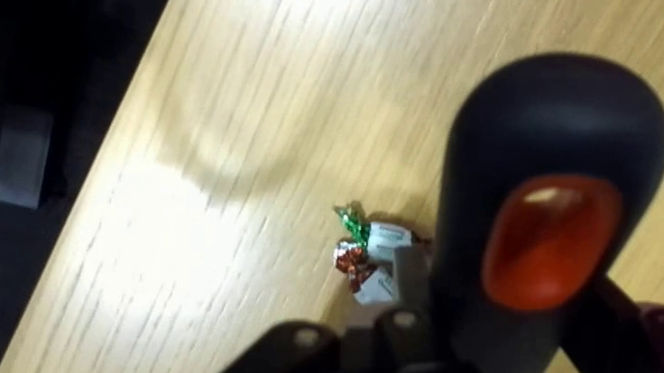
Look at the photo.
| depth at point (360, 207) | 34.6 centimeters |
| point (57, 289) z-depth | 34.6 centimeters |
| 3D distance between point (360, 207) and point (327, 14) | 9.8 centimeters |
